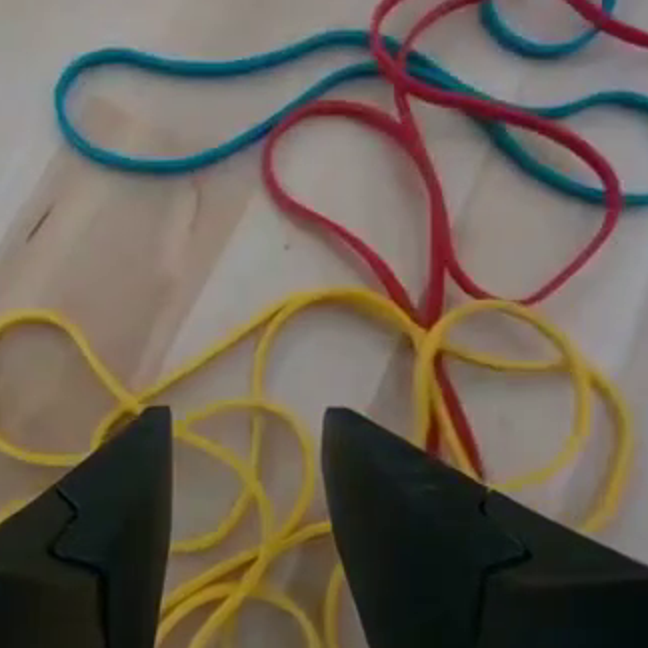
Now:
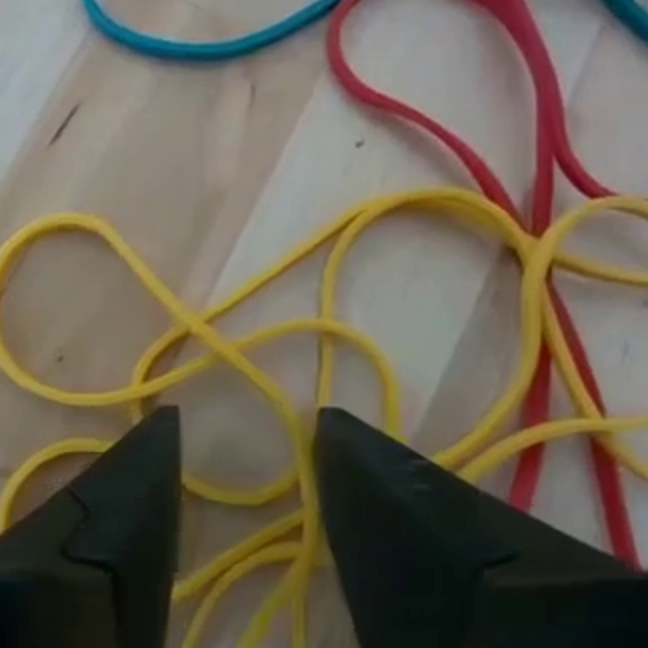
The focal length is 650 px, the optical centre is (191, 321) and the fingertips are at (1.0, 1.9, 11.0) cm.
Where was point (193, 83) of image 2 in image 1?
[148, 192]
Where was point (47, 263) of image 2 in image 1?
[15, 351]
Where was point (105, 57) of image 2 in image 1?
[74, 168]
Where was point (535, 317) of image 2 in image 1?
[424, 395]
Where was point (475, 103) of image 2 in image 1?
[380, 215]
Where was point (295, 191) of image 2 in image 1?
[231, 285]
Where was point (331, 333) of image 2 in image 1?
[261, 408]
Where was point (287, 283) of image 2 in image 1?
[223, 364]
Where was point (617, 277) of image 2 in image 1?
[492, 363]
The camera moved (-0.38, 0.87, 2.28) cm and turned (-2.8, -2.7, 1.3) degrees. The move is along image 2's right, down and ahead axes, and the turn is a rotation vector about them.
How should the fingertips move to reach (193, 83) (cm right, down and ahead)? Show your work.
In image 1: (148, 192)
Lens distortion: small
With the camera's turn undone = (148, 192) rotated by (2.8, 2.7, -1.3) degrees = (175, 160)
Parallax in y = 160 − 83 = 77 px
Pixels from centre = 160 − 321 = -161 px
Depth = (focal length × move down − pixels from centre × move ahead) / parallax = (650 × 0.87 − (-161) × 2.28) / 77 = (565.5 − (-367.08)) / 77 = 932.58 / 77 = 12.1 cm
Right of the camera = (x − centre x) × depth / focal length = (193 − 191) × 12.1 / 650 = 0.0 cm
Down from the camera = (y − centre y) × depth / focal length = (83 − 321) × 12.1 / 650 = -4.4 cm
From the fingertips = (right, down, depth) − fingertips = (0.0, -4.4, 12.1) − (1.0, 1.9, 11.0) = (-1.0, -6.3, 1.1) cm
If I closed now, would that point be between the fingertips? no
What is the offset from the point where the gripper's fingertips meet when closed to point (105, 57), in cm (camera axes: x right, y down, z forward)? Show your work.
In image 1: (74, 168)
Lens distortion: small
With the camera's turn undone = (74, 168) rotated by (2.8, 2.7, -1.3) degrees = (100, 138)
Parallax in y = 138 − 57 = 81 px
Pixels from centre = 138 − 321 = -183 px
Depth = (focal length × move down − pixels from centre × move ahead) / parallax = (650 × 0.87 − (-183) × 2.28) / 81 = (565.5 − (-417.24)) / 81 = 982.74 / 81 = 12.1 cm
Right of the camera = (x − centre x) × depth / focal length = (105 − 191) × 12.1 / 650 = -1.6 cm
Down from the camera = (y − centre y) × depth / focal length = (57 − 321) × 12.1 / 650 = -4.9 cm
From the fingertips = (right, down, depth) − fingertips = (-1.6, -4.9, 12.1) − (1.0, 1.9, 11.0) = (-2.6, -6.8, 1.1) cm
If I closed now, would that point be between the fingertips? no
